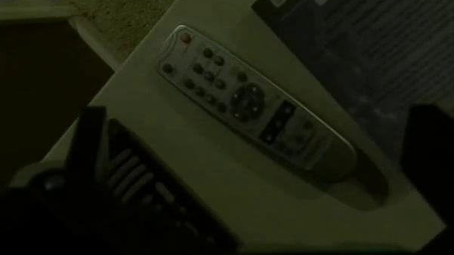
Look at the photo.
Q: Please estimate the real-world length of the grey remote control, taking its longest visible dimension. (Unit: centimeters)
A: 16.1
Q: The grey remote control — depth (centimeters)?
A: 40.4
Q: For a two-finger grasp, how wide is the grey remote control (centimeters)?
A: 4.4
